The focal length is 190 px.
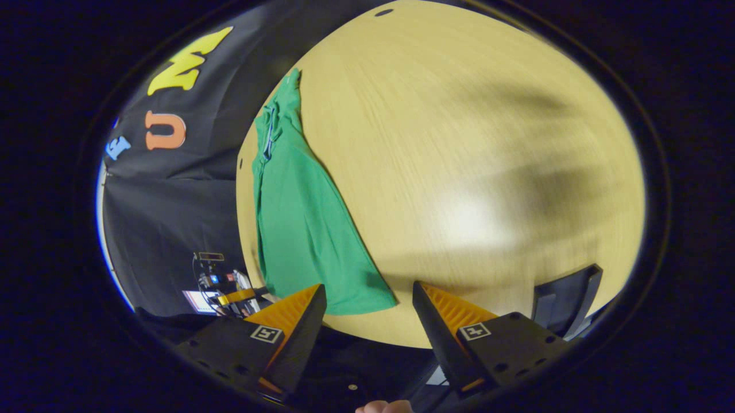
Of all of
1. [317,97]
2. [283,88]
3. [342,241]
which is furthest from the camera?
[283,88]

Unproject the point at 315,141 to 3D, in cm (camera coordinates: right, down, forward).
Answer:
(-7.5, -11.3, 23.8)

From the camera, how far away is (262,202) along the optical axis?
37.7 centimetres

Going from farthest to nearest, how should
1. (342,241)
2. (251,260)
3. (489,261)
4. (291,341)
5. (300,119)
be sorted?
(251,260)
(300,119)
(342,241)
(489,261)
(291,341)

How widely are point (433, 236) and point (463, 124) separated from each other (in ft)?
0.34

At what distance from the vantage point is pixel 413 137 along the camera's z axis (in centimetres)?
14.4

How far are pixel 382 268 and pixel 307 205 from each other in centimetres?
13.4

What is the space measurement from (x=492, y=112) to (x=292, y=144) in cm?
27.9

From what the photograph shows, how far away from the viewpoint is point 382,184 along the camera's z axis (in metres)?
0.17

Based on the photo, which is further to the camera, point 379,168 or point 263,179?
point 263,179

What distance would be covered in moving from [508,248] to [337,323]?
9.89 inches

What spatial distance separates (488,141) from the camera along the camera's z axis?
0.342ft

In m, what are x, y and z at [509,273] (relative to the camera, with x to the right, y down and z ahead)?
(0.102, 0.051, 0.097)

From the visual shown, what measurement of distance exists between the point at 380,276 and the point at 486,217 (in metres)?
0.12

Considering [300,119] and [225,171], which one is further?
[225,171]

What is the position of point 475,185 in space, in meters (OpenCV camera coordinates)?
(0.077, -0.021, 0.115)

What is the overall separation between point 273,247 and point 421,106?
37.2cm

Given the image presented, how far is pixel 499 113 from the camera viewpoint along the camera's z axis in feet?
0.30

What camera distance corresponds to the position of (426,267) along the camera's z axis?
0.467 feet

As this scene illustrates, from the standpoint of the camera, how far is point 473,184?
0.12 meters

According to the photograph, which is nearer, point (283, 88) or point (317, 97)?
point (317, 97)

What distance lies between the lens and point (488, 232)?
0.361 feet

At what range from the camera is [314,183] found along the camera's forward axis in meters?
0.23
